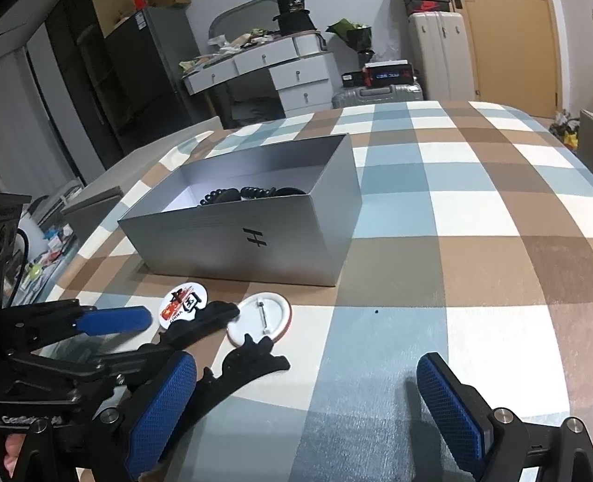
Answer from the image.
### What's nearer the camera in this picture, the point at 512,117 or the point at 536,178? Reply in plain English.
That would be the point at 536,178.

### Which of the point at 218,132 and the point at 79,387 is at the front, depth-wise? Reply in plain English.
The point at 79,387 is nearer.

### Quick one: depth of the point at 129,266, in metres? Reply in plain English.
It's roughly 0.280 metres from the lens.

